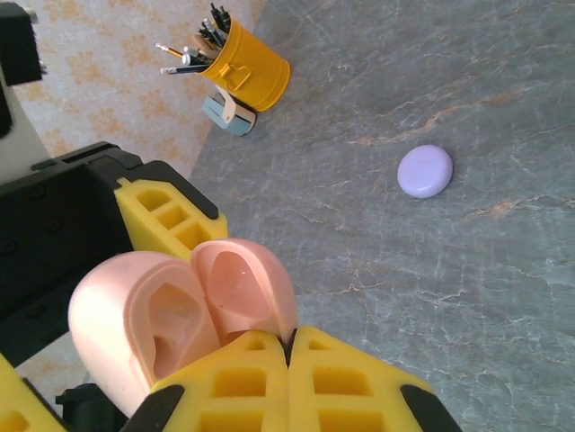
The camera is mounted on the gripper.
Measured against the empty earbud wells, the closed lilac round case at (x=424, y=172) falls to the right in the image.
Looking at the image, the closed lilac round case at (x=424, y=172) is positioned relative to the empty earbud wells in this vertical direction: up.
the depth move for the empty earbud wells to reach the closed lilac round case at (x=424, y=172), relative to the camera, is farther
